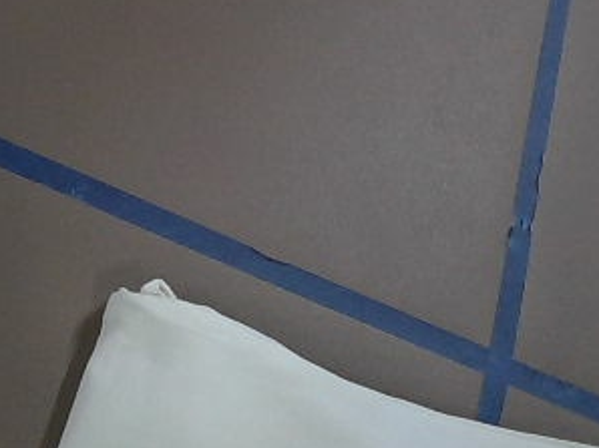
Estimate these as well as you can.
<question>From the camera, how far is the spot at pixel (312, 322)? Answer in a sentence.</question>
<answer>Looking through the camera, the spot at pixel (312, 322) is about 33 cm away.</answer>
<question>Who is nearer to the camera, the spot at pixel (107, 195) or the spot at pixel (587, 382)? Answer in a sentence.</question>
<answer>In this photo, of the spot at pixel (107, 195) and the spot at pixel (587, 382), the one closer to the camera is the spot at pixel (107, 195).</answer>
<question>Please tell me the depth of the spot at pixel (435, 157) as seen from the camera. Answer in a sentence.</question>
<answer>Relative to the camera, the spot at pixel (435, 157) sits at a depth of 38 cm.</answer>
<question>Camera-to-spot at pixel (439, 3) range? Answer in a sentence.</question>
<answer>The z-distance from the camera to the spot at pixel (439, 3) is 41 cm.</answer>
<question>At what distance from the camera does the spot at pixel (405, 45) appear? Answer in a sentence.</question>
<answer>The spot at pixel (405, 45) is at a depth of 39 cm.</answer>
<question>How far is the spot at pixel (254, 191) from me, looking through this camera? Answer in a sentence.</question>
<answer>The spot at pixel (254, 191) lies at roughly 34 cm from the camera.</answer>
